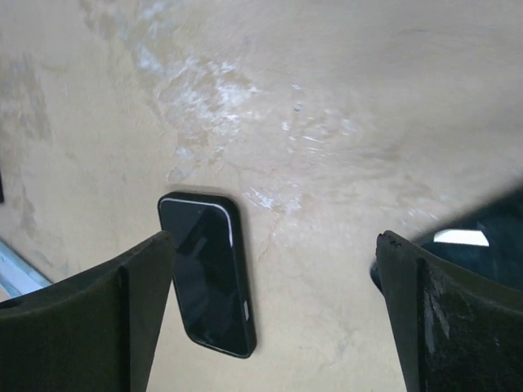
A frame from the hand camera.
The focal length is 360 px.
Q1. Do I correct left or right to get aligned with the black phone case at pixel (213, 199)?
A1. Left.

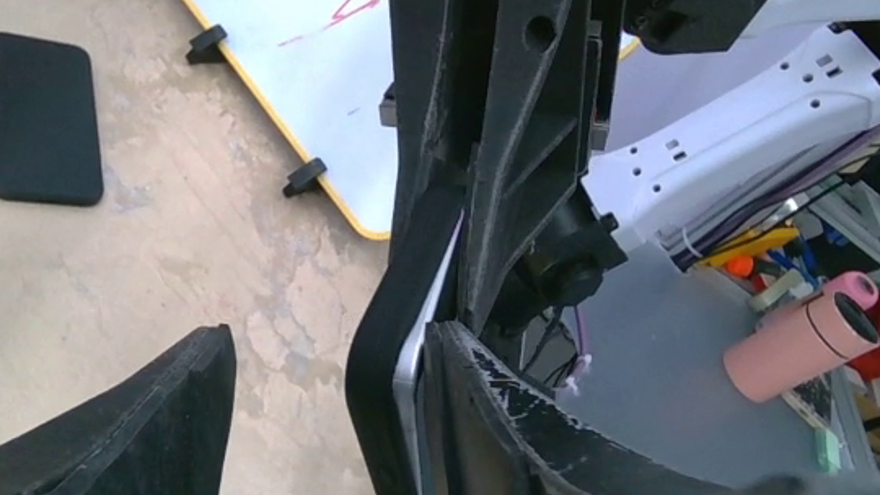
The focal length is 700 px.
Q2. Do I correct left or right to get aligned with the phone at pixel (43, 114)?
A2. Left.

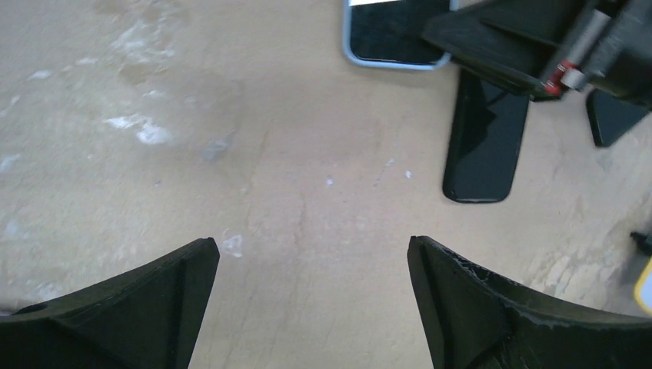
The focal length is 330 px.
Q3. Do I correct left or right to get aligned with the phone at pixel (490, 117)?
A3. Right.

